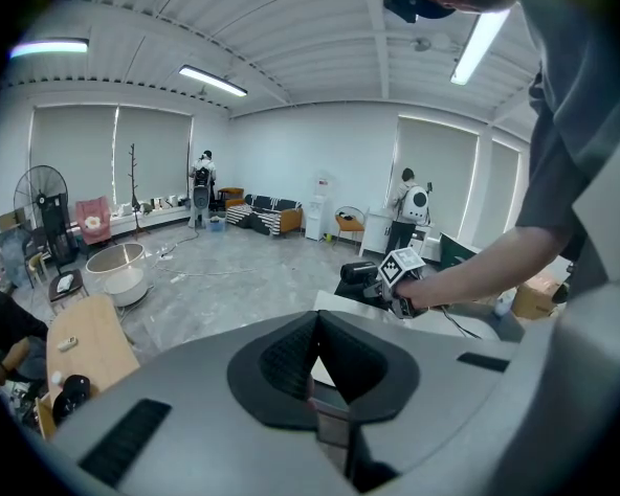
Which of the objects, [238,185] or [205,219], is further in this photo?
[238,185]

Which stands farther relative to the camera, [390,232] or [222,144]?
[222,144]

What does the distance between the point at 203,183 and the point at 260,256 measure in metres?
1.916

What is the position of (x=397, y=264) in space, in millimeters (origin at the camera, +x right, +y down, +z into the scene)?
(203, 40, 337)

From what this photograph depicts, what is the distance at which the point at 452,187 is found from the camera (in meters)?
2.005

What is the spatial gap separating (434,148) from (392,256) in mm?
2985

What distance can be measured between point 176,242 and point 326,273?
244.8 centimetres

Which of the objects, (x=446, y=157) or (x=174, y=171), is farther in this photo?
(x=174, y=171)

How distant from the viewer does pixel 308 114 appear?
8.061ft

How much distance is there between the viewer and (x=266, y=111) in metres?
2.721

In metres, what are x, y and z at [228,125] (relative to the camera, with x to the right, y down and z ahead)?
(-2.116, -3.100, 3.100)

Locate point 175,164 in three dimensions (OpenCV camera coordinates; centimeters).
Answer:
(-294.1, -173.8, 254.2)

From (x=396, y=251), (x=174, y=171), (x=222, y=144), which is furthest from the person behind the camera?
(x=222, y=144)

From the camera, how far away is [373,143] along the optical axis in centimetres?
225.0

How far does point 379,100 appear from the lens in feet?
5.898

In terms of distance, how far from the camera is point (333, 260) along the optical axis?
2348 millimetres

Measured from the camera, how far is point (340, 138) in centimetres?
242.1

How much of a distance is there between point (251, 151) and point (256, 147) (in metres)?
0.153

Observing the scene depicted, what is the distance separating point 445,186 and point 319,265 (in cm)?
253.3

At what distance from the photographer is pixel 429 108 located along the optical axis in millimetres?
1637

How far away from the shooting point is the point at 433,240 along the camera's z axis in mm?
2334

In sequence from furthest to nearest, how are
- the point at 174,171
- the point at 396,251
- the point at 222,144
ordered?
the point at 222,144, the point at 174,171, the point at 396,251

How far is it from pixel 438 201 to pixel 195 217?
4.619 m
